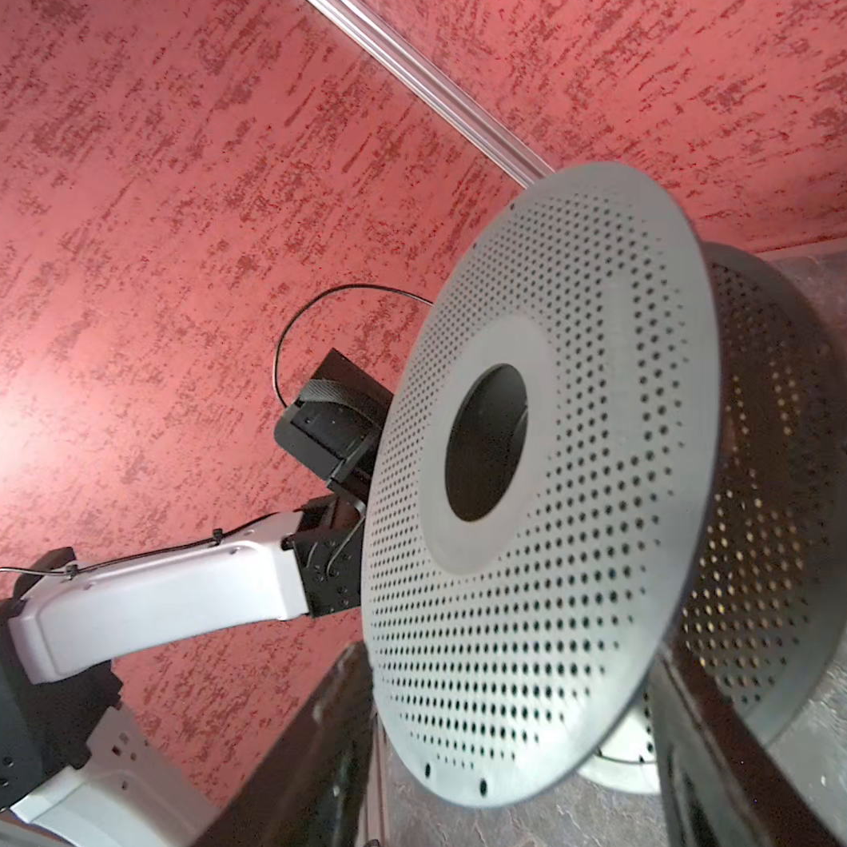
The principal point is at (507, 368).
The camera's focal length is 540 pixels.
How many centimetres is the perforated flange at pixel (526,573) from the camera along each axis? The axes are x right, y up, z backward; give signed x, y, z.
=> (0.6, -5.4, -14.8)
